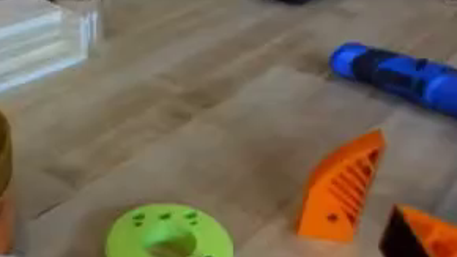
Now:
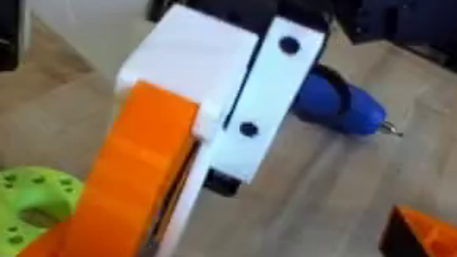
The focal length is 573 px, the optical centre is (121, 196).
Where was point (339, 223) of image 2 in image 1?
out of view
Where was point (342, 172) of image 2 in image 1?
out of view
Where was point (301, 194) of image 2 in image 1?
[449, 205]
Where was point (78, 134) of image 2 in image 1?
[203, 169]
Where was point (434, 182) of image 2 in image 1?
out of view
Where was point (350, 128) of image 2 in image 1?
out of view
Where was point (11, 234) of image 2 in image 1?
out of view
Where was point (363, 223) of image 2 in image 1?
out of view
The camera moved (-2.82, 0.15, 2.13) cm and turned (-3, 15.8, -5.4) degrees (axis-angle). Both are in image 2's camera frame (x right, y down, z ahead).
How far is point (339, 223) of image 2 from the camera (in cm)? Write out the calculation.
In image 1: out of view, so can't triangulate
Depth ≈ 47.6 cm
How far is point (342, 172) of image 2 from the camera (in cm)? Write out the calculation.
In image 1: out of view, so can't triangulate
Depth ≈ 54.0 cm
